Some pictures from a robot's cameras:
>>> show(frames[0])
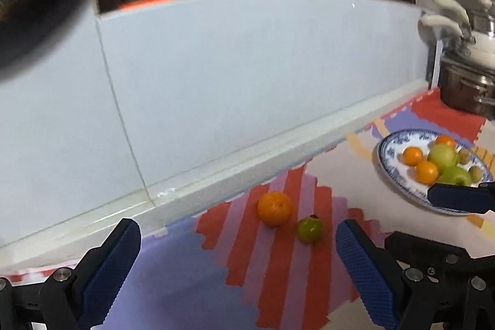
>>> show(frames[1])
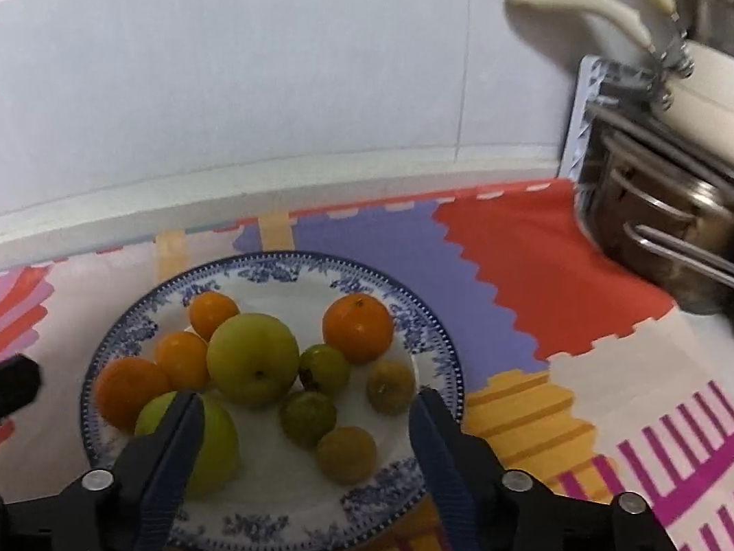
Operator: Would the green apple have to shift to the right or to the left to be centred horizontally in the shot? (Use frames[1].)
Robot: right
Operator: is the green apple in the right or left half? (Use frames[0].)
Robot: right
